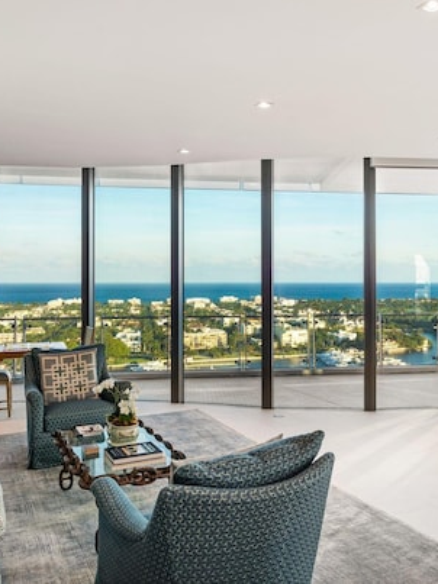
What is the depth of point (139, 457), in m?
3.451
